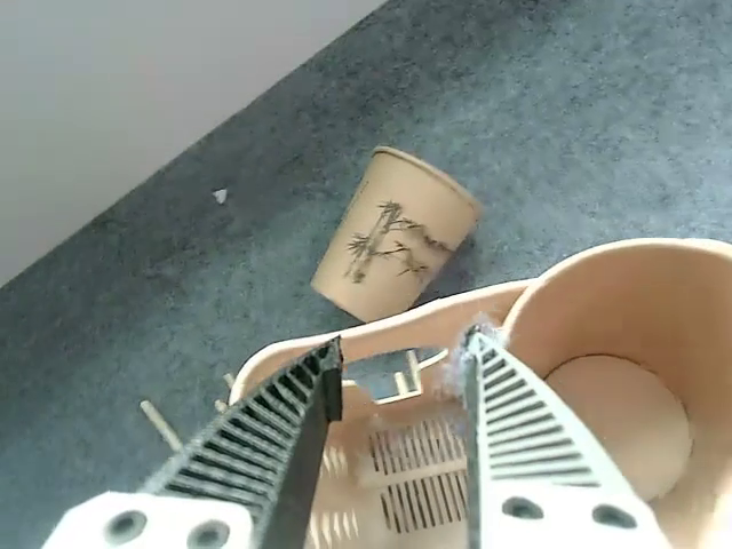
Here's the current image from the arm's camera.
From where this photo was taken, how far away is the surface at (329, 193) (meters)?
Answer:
~0.360 meters.
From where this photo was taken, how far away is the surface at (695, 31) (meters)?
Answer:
~0.337 meters.
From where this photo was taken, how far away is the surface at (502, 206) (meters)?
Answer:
~0.327 meters.
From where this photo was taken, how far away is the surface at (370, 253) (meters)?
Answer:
~0.280 meters.
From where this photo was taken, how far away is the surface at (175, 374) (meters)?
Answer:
~0.340 meters.
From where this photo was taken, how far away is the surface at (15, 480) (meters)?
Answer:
~0.341 meters.
